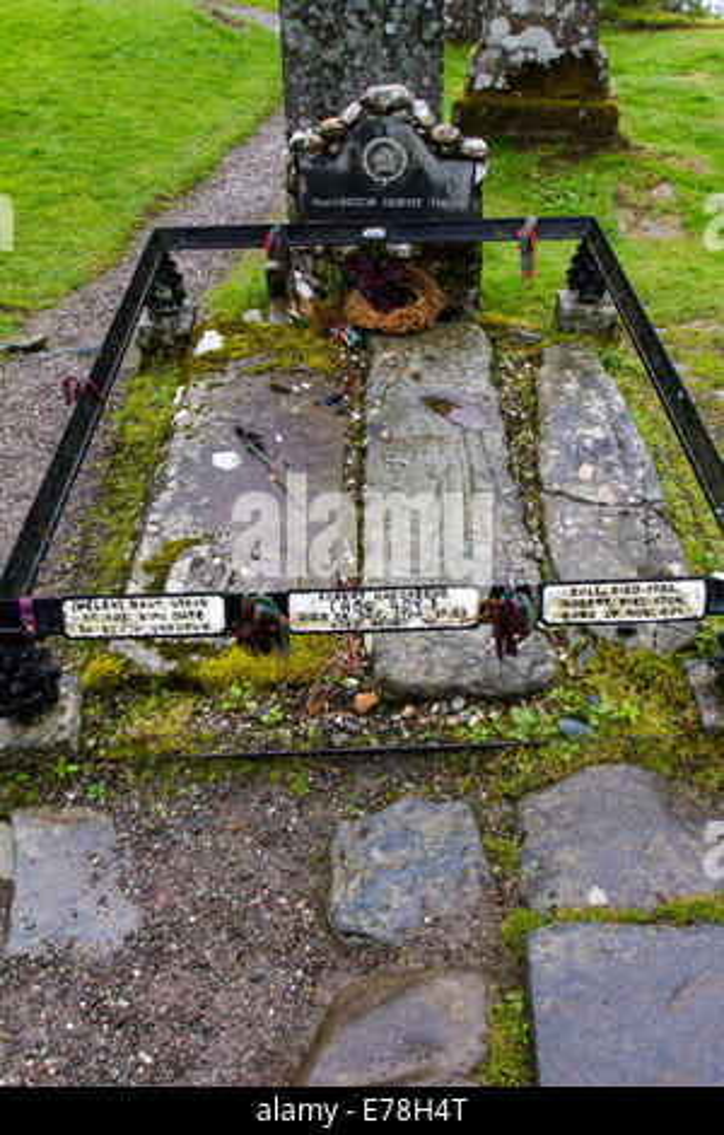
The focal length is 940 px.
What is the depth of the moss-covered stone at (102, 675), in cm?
419.1
